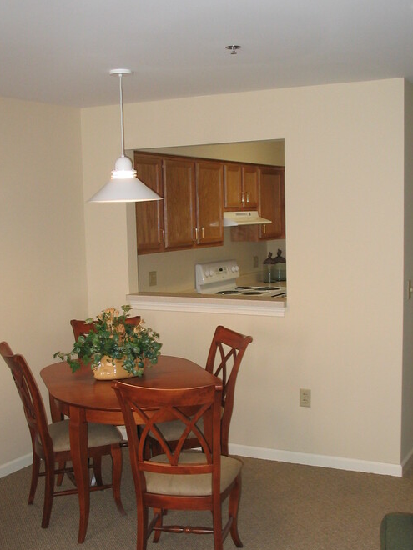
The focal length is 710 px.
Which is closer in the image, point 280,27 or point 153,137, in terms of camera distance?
point 280,27

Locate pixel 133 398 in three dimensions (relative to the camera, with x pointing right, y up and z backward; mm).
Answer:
(-312, -532, -3032)

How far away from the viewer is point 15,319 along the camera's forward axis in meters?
4.66

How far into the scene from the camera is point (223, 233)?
255 inches

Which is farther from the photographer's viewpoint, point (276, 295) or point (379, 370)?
point (276, 295)

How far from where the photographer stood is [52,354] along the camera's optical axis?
4.99m

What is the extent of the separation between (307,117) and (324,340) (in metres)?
1.41

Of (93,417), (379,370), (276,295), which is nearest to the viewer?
(93,417)

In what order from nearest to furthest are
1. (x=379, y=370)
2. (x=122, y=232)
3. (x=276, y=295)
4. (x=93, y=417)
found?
(x=93, y=417)
(x=379, y=370)
(x=122, y=232)
(x=276, y=295)

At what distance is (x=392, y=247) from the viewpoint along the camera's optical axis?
4289 mm

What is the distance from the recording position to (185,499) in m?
3.11

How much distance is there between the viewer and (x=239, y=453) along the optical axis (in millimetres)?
4868

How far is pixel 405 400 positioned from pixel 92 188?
8.74ft

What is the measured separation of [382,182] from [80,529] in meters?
2.61

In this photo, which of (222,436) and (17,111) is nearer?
(222,436)

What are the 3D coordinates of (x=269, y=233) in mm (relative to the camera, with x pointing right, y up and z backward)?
(631, 415, -7162)

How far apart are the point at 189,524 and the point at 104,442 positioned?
2.10 feet

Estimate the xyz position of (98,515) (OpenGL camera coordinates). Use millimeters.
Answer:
(-611, -1354, -3948)

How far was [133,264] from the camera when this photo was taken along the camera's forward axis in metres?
5.23

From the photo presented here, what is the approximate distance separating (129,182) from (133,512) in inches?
72.5

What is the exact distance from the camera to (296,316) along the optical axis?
4602mm

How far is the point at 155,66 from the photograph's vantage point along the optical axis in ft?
11.9

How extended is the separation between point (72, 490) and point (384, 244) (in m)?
2.31
